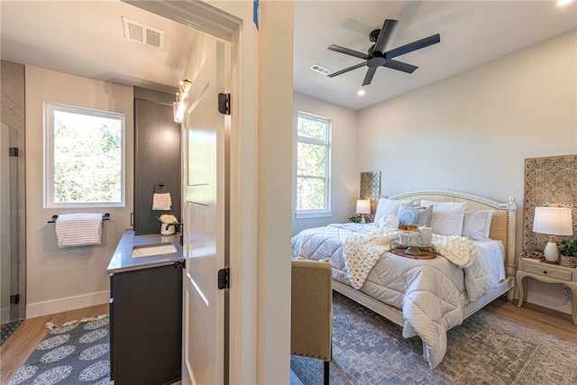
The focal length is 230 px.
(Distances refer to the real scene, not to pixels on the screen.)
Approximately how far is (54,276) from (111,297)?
73.9 inches

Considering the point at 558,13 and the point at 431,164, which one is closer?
the point at 558,13

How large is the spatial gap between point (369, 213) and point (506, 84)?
279 cm

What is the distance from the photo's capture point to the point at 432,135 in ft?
12.9

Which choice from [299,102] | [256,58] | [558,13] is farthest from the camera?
[299,102]

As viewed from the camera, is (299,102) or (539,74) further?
(299,102)

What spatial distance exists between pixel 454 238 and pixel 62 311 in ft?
14.5

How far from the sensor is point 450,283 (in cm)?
200

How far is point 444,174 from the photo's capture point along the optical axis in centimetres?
375

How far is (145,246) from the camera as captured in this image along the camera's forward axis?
2.16m

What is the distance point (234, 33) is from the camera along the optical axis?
86 centimetres

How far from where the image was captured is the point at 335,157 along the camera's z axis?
16.1ft

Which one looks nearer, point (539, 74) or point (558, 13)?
point (558, 13)

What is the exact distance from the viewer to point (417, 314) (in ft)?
5.75

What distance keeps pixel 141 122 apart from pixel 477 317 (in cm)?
436

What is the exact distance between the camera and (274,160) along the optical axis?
889 millimetres

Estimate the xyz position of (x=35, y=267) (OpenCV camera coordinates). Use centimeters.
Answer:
(-280, 83, 252)

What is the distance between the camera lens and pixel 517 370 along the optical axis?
1754 mm

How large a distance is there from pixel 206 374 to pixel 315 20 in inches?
123

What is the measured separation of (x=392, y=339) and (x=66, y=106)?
170 inches

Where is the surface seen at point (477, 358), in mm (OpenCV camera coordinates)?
(1552, 1363, 1871)

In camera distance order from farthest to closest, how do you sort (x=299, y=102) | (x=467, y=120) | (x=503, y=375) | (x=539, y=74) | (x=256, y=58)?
(x=299, y=102) → (x=467, y=120) → (x=539, y=74) → (x=503, y=375) → (x=256, y=58)

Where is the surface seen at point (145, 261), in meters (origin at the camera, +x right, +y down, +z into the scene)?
(-1.01, 0.48, 1.60)
